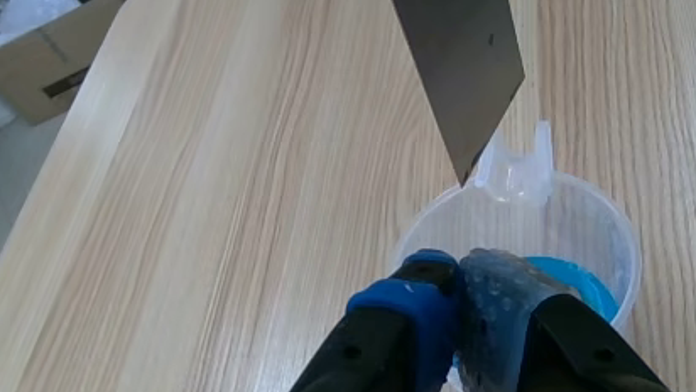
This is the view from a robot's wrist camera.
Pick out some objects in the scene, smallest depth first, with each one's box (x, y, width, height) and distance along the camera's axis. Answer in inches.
- clear plastic cup: [395, 122, 247, 211], 10.9 in
- blue round object: [525, 255, 95, 68], 11.0 in

